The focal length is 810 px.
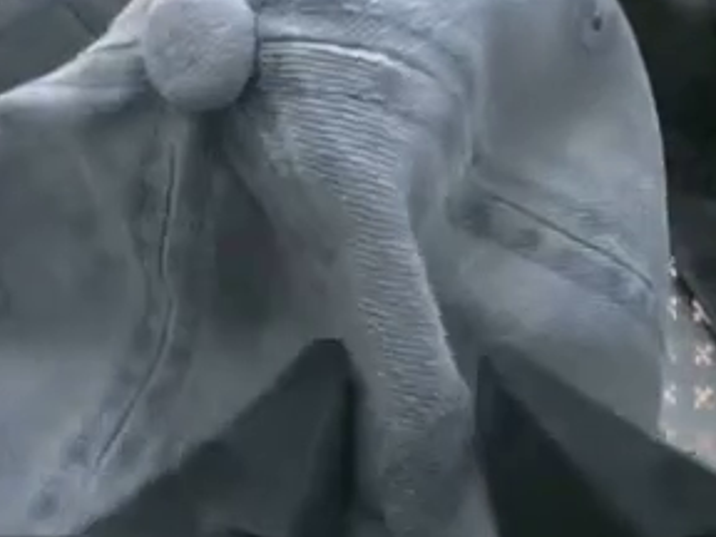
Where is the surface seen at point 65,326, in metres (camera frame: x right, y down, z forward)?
(-0.044, 0.009, 0.121)

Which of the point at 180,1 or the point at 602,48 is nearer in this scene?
the point at 180,1

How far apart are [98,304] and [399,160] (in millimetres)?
51

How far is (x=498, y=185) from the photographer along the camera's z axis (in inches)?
4.44

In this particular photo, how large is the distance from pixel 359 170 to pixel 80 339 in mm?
53

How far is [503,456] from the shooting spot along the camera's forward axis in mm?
93

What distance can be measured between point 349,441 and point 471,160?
0.135 feet

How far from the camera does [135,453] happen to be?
0.387ft

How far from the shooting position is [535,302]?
11.1cm

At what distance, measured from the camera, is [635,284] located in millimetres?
115

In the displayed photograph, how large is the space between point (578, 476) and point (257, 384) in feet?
0.17

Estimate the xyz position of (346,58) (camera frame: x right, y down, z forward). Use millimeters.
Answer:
(-1, -26, 100)

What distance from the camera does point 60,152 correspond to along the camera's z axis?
0.369 feet

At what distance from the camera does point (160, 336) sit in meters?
0.12

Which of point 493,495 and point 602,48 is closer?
point 493,495

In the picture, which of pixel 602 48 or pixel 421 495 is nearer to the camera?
pixel 421 495

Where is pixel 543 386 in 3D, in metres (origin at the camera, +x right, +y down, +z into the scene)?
(0.021, 0.013, 0.091)

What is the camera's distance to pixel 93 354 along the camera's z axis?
0.394ft

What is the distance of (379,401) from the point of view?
9.7 centimetres

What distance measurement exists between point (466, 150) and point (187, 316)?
4.5 centimetres

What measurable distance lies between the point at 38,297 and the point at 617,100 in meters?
0.09
